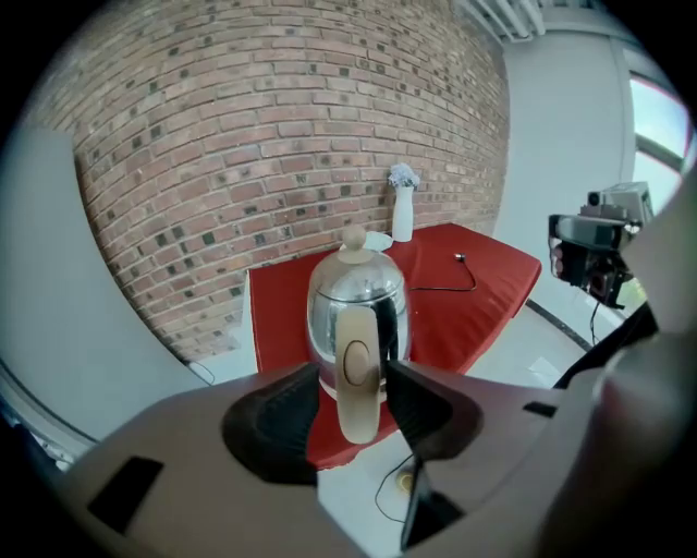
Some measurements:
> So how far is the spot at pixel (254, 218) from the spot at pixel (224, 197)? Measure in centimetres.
12.3 centimetres.
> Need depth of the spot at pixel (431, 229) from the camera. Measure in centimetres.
86.4 centimetres.
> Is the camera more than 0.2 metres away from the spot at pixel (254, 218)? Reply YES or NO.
YES.
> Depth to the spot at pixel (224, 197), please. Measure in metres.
0.435 metres.
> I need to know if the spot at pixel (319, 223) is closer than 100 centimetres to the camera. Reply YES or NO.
YES.
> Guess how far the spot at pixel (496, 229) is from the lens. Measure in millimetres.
1400 millimetres.
